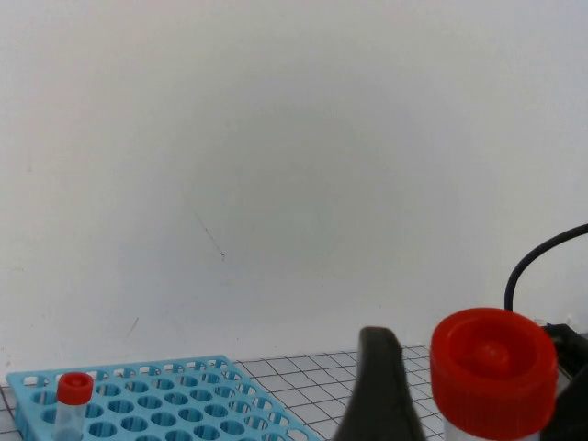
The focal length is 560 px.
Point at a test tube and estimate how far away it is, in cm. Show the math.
Pixel: (76, 385)
Endpoints: (57, 405), (85, 408)
Span in the image = sqrt((85 - 57)^2 + (408 - 405)^2) = 28 px
True span ≈ 2.3 cm
Depth = focal length * true span / span in the image = 560 * 2.3 / 28 = 46.0 cm
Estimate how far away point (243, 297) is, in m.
0.828
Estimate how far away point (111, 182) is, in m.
0.641
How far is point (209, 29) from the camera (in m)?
0.659
